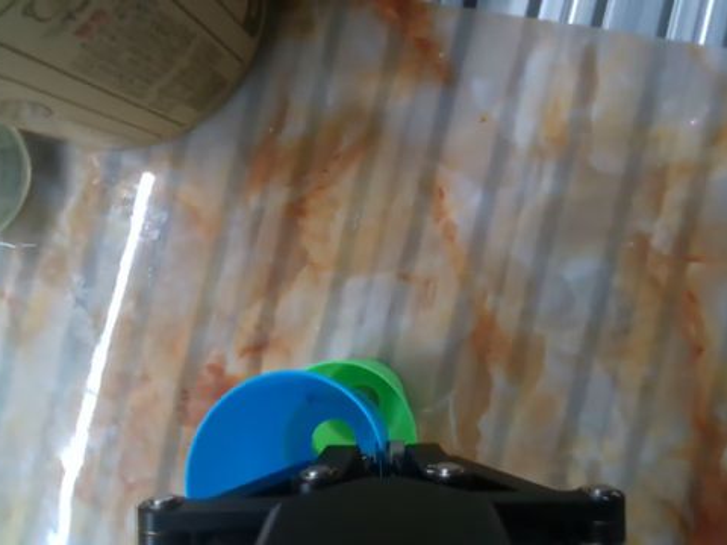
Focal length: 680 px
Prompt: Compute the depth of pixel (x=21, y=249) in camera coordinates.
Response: 45.6 cm

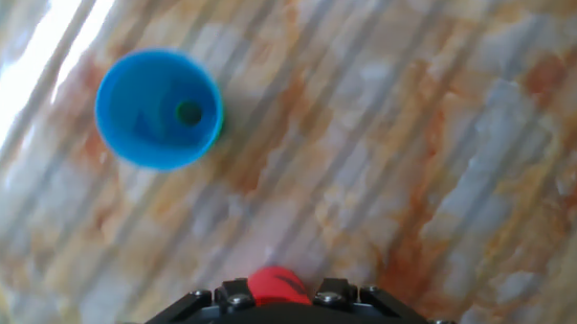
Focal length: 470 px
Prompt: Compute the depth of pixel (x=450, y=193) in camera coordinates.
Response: 40.1 cm

